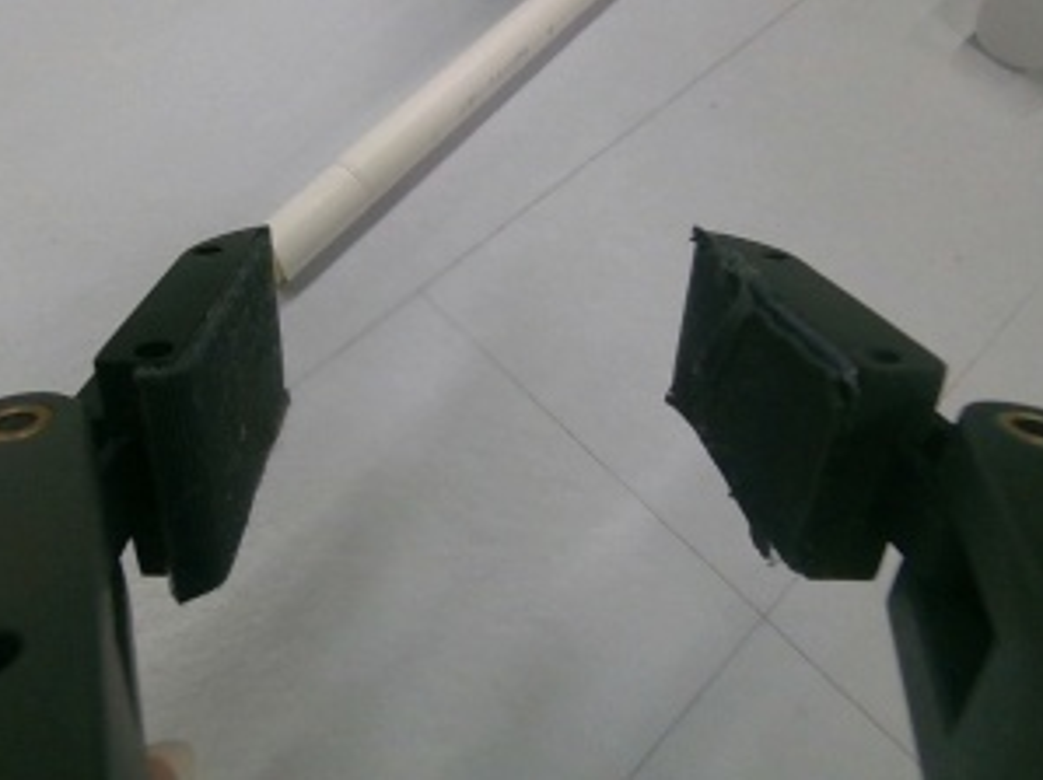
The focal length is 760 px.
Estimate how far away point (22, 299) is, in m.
0.162
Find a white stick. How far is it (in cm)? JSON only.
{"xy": [460, 89], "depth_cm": 18.1}
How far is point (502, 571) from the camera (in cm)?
13.9
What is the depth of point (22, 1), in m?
0.204
